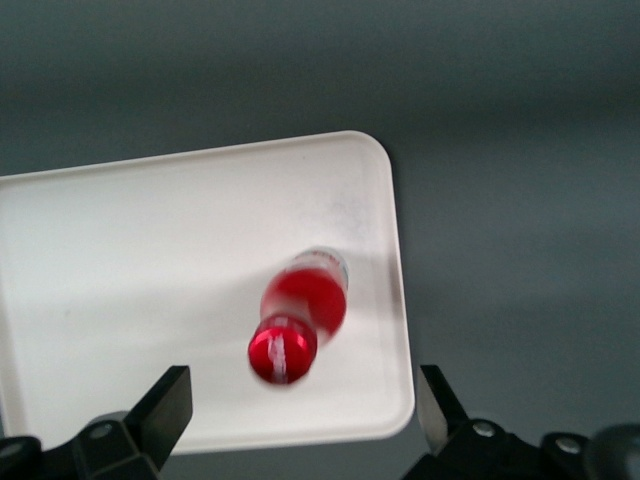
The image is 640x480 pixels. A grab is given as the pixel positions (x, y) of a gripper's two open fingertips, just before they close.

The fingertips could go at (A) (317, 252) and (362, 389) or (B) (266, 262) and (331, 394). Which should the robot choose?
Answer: B

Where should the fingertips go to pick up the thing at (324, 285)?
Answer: [[246, 302], [342, 342]]

